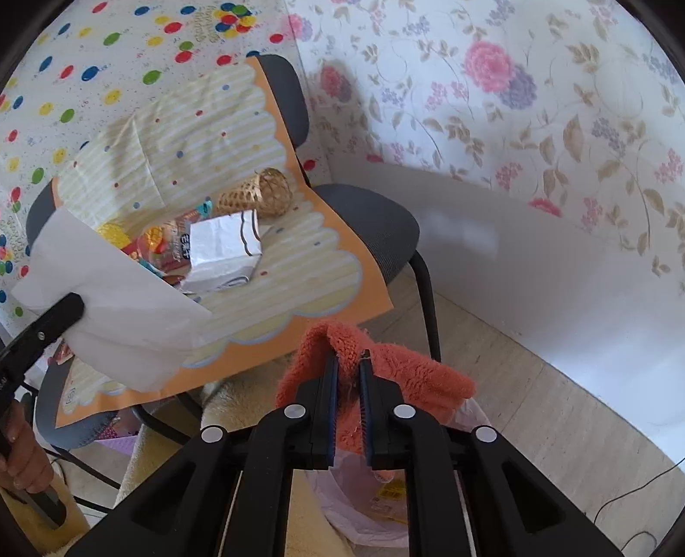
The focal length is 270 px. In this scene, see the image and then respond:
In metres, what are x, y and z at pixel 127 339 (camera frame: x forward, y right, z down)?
(0.143, -0.156, 0.041)

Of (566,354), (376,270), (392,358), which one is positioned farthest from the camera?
(566,354)

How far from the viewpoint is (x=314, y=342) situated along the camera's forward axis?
0.404 ft

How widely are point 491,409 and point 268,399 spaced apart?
54.9cm

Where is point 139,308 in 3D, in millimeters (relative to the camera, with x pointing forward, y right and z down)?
(146, -142, 18)

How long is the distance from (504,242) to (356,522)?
2.038 feet

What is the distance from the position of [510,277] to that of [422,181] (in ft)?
1.094

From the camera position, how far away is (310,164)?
3.020 ft

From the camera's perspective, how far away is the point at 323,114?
2.567 feet

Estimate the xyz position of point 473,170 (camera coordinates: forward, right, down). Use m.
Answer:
(0.507, 0.287, -0.242)

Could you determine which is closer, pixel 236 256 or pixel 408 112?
pixel 236 256

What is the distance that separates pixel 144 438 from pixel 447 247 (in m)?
0.825

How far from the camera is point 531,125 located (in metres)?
0.332

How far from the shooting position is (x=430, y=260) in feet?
2.641

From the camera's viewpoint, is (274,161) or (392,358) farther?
(274,161)

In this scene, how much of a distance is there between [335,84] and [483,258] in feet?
2.158

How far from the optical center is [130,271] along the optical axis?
14.3cm

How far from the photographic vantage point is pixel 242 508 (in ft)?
0.127

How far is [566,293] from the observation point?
44.0 cm

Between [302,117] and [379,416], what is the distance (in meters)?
0.588

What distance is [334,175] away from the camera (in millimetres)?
952

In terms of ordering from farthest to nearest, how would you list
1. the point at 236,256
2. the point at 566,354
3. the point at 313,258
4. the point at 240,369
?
the point at 566,354, the point at 236,256, the point at 313,258, the point at 240,369

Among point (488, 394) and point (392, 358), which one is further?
point (488, 394)
